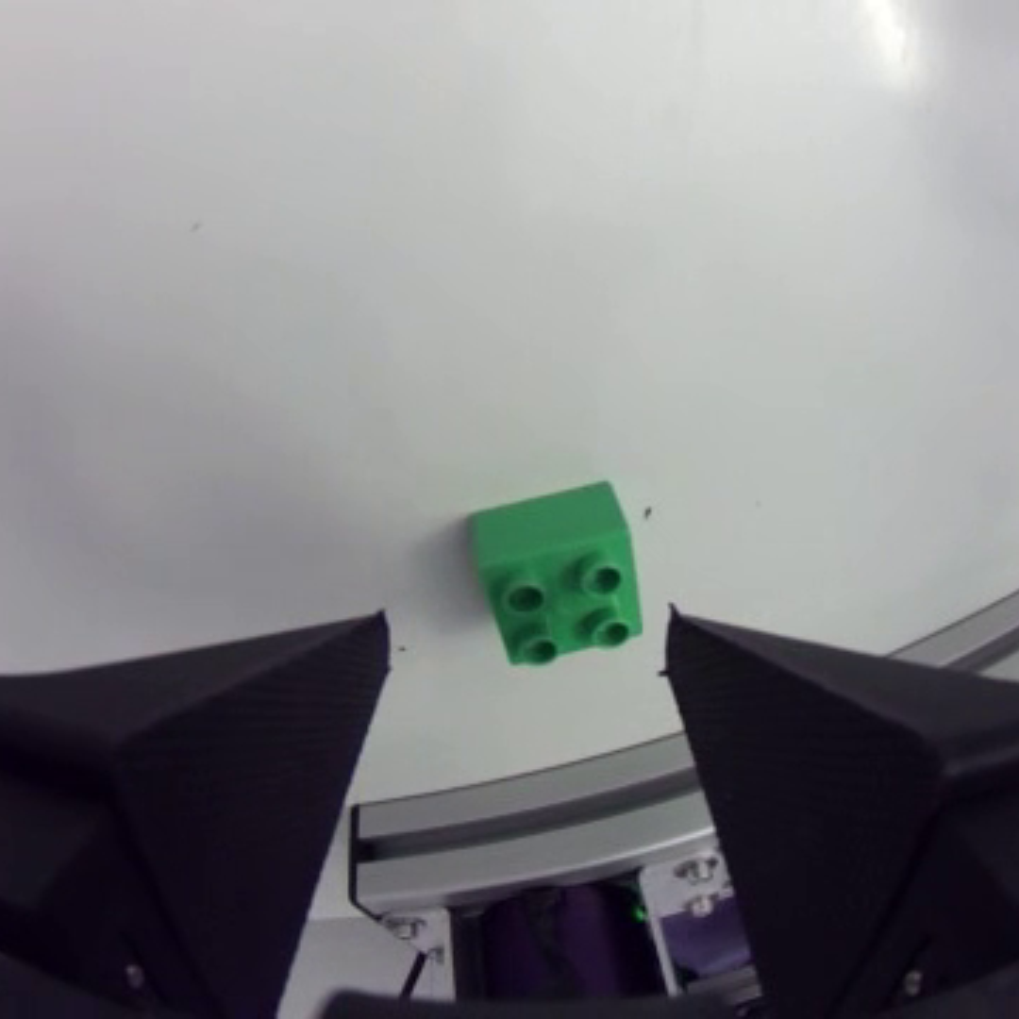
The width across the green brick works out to 3.1 centimeters.
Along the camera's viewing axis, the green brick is 13.0 centimeters out.
